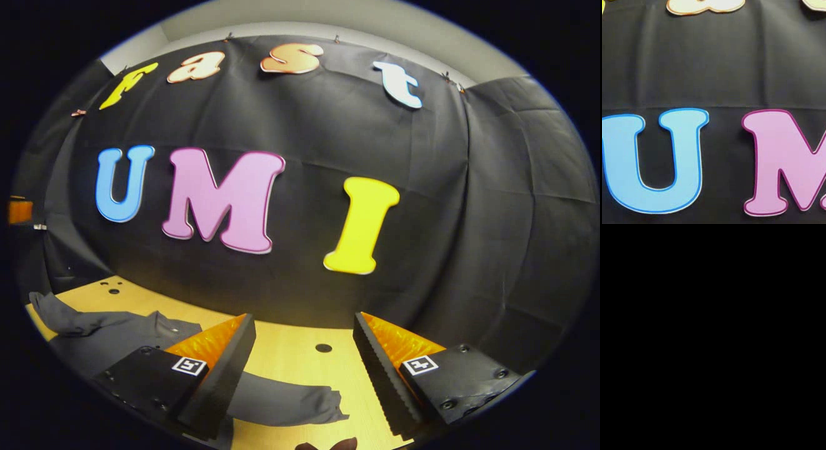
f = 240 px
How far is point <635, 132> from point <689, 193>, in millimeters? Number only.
237
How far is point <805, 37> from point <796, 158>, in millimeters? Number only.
386
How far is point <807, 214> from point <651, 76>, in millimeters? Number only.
606
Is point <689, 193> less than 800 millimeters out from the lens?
yes
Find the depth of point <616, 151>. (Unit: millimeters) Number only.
610
